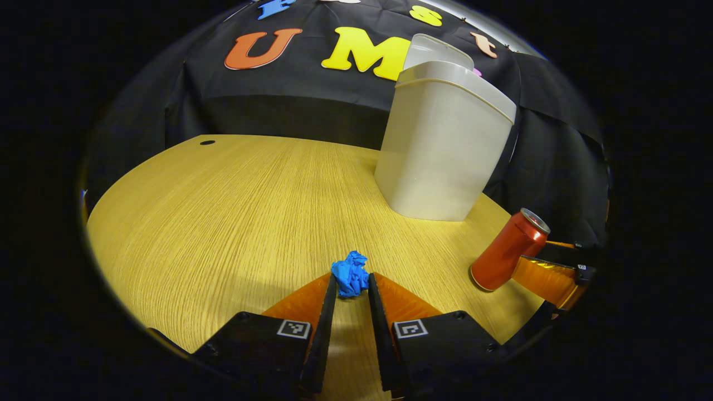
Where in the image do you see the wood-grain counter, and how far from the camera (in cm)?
[223,223], 15.5 cm

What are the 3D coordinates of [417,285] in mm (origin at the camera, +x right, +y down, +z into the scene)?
(62, 88, 147)

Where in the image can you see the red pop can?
(508, 249)

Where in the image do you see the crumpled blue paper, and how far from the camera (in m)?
[350,274], 0.132 m

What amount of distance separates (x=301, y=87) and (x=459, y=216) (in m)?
0.621

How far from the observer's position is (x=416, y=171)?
22.0cm

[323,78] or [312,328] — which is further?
[323,78]

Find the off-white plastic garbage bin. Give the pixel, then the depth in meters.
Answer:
[443,150], 0.199 meters

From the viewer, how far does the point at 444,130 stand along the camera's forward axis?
183 mm

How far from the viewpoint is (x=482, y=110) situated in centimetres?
15.8

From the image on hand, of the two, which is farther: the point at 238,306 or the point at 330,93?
the point at 330,93

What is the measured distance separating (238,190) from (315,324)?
0.223 metres

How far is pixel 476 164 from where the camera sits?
0.693ft

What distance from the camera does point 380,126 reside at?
21.67 inches

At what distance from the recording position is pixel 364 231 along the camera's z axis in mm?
204

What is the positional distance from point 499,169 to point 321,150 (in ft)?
2.822

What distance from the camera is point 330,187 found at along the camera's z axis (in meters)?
0.280

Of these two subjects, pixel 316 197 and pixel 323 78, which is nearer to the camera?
pixel 316 197

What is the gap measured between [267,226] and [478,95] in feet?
1.046

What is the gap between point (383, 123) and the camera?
0.546 meters

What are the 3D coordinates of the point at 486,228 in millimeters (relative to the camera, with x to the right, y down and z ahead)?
(272, 54, 286)
